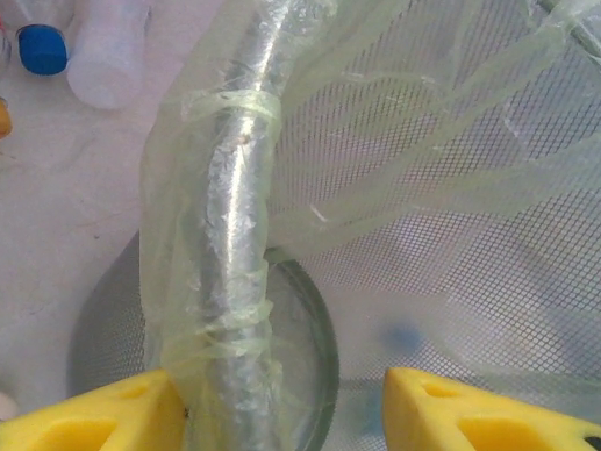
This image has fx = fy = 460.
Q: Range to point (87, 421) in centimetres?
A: ~6.9 centimeters
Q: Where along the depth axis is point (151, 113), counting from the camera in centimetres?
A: ~38.4 centimeters
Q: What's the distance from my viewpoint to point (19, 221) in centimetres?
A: ~30.1 centimeters
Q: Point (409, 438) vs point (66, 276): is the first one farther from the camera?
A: nope
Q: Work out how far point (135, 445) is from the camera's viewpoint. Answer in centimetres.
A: ~6.2 centimeters
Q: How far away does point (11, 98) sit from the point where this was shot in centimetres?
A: ~32.1 centimeters
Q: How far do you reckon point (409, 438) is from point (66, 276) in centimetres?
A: ~29.4 centimeters
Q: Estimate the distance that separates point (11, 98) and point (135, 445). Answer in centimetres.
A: ~34.3 centimeters
